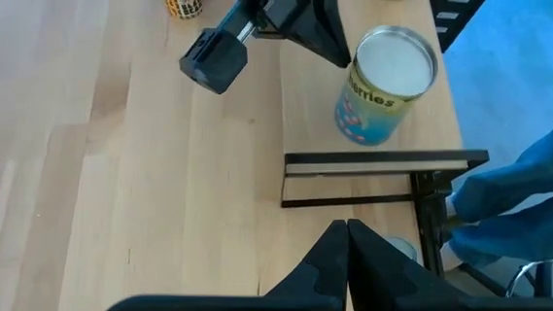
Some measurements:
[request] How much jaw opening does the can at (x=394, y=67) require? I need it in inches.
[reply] About 2.3 inches
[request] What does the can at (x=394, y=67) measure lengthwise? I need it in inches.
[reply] About 4.4 inches
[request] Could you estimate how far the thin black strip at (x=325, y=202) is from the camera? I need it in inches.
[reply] About 18.1 inches
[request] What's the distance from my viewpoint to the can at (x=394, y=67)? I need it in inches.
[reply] About 9.9 inches
